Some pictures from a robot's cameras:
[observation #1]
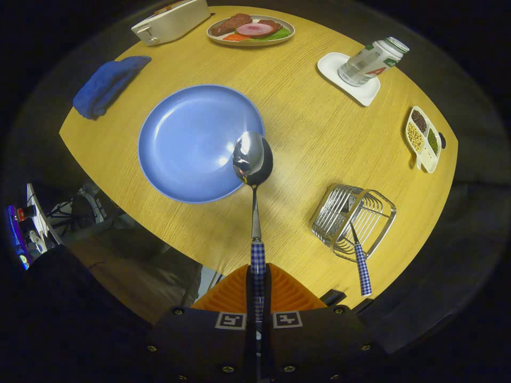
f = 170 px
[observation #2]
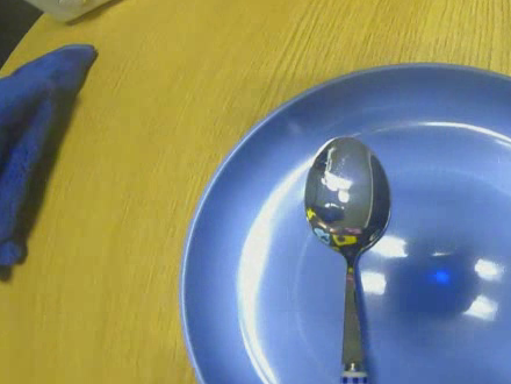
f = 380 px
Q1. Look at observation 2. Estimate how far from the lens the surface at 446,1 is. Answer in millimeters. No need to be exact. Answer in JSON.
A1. {"estimate_mm": 192}

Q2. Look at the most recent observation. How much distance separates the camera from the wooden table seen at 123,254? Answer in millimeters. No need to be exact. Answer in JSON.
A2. {"estimate_mm": 217}

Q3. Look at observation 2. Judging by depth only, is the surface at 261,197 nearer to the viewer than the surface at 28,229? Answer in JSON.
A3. {"estimate": true}

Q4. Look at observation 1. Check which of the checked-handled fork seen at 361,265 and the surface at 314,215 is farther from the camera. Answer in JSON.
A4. {"estimate": "surface at 314,215"}

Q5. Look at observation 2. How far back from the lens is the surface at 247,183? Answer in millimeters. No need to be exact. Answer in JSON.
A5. {"estimate_mm": 168}

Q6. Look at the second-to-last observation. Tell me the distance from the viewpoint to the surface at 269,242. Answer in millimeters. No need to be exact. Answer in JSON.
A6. {"estimate_mm": 286}

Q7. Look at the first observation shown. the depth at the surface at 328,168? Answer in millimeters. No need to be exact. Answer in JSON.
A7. {"estimate_mm": 275}

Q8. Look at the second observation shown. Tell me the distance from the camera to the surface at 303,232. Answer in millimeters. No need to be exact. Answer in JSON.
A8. {"estimate_mm": 167}

